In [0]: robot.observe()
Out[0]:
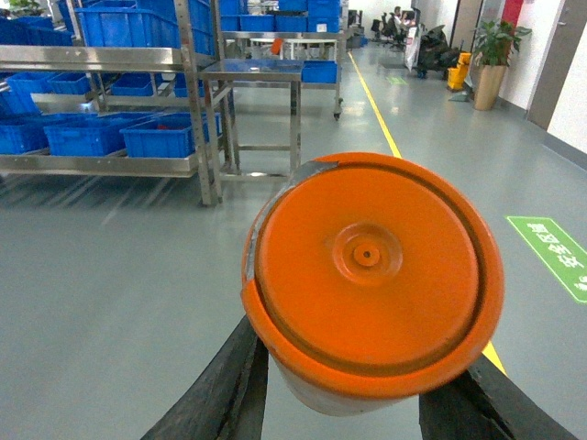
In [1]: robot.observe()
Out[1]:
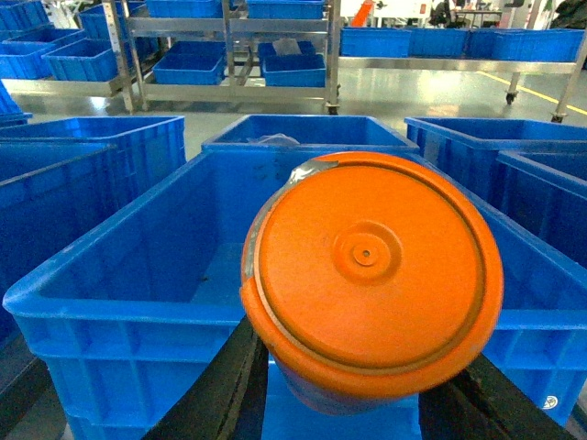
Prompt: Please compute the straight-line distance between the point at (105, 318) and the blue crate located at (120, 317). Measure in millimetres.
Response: The real-world distance between the point at (105, 318) and the blue crate located at (120, 317) is approximately 8 mm.

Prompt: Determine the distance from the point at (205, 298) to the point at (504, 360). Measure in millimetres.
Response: A string stretched from the point at (205, 298) to the point at (504, 360) would measure 360 mm.

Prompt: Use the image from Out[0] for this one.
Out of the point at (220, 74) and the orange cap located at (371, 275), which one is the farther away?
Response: Of the point at (220, 74) and the orange cap located at (371, 275), the more remote from the camera is the point at (220, 74).

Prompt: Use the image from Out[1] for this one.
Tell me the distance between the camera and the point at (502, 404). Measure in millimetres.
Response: The photo places the point at (502, 404) at a depth of 61 mm.

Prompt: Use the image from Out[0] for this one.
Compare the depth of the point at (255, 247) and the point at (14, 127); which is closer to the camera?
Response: Measured from the camera, the closer of the point at (255, 247) and the point at (14, 127) is the point at (255, 247).

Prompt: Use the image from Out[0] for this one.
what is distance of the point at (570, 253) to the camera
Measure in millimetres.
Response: The camera sees the point at (570, 253) at a depth of 1898 mm.

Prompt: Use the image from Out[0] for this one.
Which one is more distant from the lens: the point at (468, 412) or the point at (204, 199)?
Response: In terms of distance to the camera, between the point at (468, 412) and the point at (204, 199) the larger belongs to the point at (204, 199).

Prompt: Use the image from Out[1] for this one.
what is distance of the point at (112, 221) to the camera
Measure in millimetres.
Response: Seen from the camera, the point at (112, 221) lies at a depth of 279 mm.

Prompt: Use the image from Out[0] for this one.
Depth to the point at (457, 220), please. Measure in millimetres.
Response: The point at (457, 220) appears at a camera distance of 66 mm.

